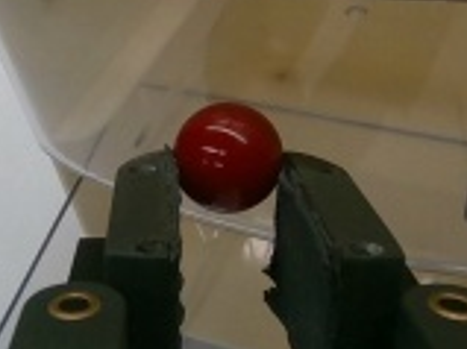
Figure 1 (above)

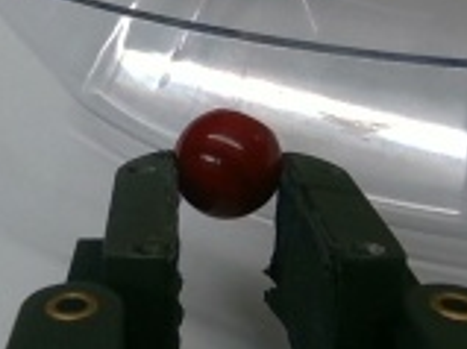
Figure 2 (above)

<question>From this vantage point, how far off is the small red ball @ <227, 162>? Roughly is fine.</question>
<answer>4 inches</answer>
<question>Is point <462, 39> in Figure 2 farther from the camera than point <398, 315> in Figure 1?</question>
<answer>Yes</answer>
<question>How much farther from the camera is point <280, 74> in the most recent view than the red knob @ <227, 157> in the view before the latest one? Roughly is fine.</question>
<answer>2 inches</answer>
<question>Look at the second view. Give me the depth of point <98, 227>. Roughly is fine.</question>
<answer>6 inches</answer>
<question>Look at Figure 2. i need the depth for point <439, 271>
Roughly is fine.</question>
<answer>5 inches</answer>
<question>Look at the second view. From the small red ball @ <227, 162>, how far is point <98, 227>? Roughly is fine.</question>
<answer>2 inches</answer>
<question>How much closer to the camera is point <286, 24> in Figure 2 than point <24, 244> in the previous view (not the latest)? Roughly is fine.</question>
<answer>4 inches</answer>
